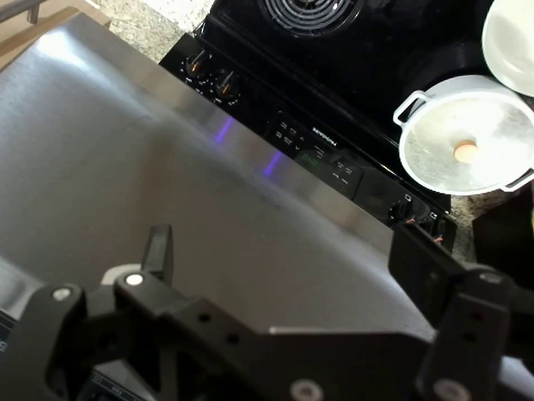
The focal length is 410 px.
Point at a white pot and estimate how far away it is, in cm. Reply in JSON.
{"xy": [469, 112], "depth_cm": 81.6}
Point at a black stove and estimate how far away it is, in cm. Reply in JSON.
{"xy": [310, 65], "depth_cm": 97.4}
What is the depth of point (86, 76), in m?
0.218
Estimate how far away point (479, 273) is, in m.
0.120
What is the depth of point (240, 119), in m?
0.863
